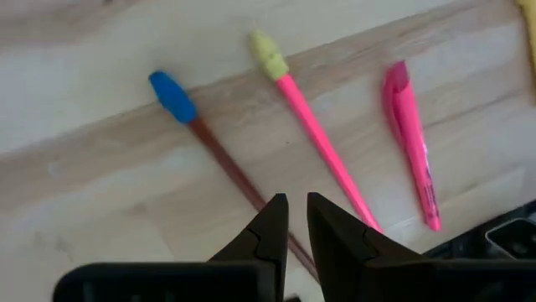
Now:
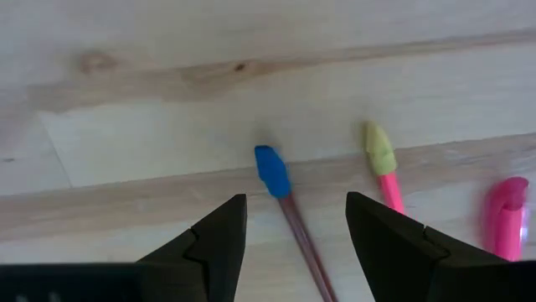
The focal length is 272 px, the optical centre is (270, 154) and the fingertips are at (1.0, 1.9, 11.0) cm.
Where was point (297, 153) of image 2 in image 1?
[198, 77]
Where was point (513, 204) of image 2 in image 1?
[398, 86]
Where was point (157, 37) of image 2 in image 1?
out of view
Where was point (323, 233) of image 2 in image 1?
[248, 156]
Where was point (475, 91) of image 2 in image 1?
out of view
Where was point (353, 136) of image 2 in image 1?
[241, 49]
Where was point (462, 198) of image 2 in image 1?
[362, 93]
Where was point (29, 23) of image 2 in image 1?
out of view
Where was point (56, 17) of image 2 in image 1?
out of view
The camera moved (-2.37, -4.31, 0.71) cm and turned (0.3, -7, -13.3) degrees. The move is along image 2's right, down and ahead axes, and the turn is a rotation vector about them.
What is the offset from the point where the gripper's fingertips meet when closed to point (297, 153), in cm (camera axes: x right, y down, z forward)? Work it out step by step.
Same point in image 1: (198, 77)
Lens distortion: small
Without the rotation = (198, 77) rotated by (-0.3, 7, 13.3) degrees = (251, 70)
Parallax in y = 70 − 153 = -83 px
Pixels from centre = 70 − 154 = -84 px
Depth = (focal length × move down − pixels from centre × move ahead) / parallax = (272 × (-4.31) − (-84) × 0.71) / (-83) = (-1172.32 − (-59.64)) / (-83) = -1112.68 / (-83) = 13.4 cm
Right of the camera = (x − centre x) × depth / focal length = (297 − 270) × 13.4 / 272 = 1.3 cm
Down from the camera = (y − centre y) × depth / focal length = (153 − 154) × 13.4 / 272 = 0.0 cm
Offset = (right, down, depth) − fingertips = (1.3, 0.0, 13.4) − (1.0, 1.9, 11.0) = (0.3, -1.9, 2.4) cm
Would closing now pinch that exact spot? no
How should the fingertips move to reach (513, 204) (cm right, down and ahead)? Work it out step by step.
Same point in image 1: (398, 86)
Lens distortion: small
Without the rotation = (398, 86) rotated by (-0.3, 7, 13.3) degrees = (454, 120)
Parallax in y = 120 − 204 = -84 px
Pixels from centre = 120 − 154 = -34 px
Depth = (focal length × move down − pixels from centre × move ahead) / parallax = (272 × (-4.31) − (-34) × 0.71) / (-84) = (-1172.32 − (-24.14)) / (-84) = -1148.18 / (-84) = 13.7 cm
Right of the camera ≈ 12.4 cm
Down from the camera ≈ 2.5 cm
Offset = (right, down, depth) − fingertips = (12.4, 2.5, 13.7) − (1.0, 1.9, 11.0) = (11.4, 0.6, 2.7) cm
Would closing now pinch that exact spot? no
